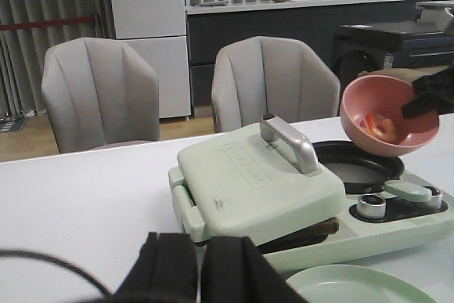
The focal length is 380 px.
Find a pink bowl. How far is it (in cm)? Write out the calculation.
Location: (381, 95)
Endpoints: (352, 82), (416, 149)
Span in pixels = √((416 - 352)² + (149 - 82)²) = 93 px
Physical span ≈ 13.1 cm
Depth = focal length × physical span / span in pixels = 380 × 13.1 / 93 = 53.5 cm
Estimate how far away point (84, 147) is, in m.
1.70
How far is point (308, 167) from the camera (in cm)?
46.1
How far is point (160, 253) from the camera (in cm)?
9.9
